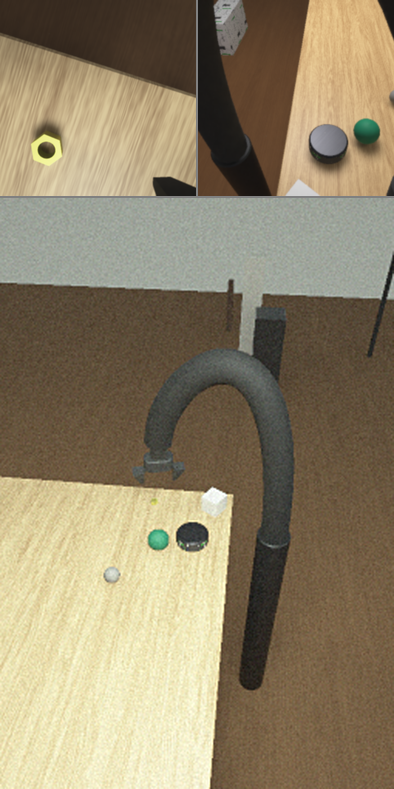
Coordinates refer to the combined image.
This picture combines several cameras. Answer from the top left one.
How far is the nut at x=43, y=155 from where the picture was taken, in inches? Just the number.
6.8
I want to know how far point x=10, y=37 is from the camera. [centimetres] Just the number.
16.7
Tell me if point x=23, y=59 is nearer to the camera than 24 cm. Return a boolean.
True
